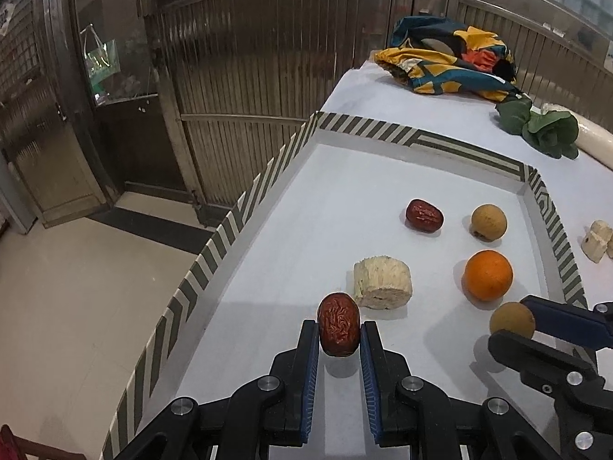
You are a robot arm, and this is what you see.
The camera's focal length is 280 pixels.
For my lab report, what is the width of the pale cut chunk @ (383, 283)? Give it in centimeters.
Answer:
2.9 cm
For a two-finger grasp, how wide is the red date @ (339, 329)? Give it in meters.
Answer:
0.017 m
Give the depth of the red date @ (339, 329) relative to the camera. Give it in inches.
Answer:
4.5 in
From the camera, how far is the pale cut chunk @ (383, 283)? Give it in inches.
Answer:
5.4 in
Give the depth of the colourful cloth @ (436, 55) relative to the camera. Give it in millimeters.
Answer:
369 mm
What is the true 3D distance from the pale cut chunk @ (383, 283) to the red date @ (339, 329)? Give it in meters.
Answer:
0.035 m
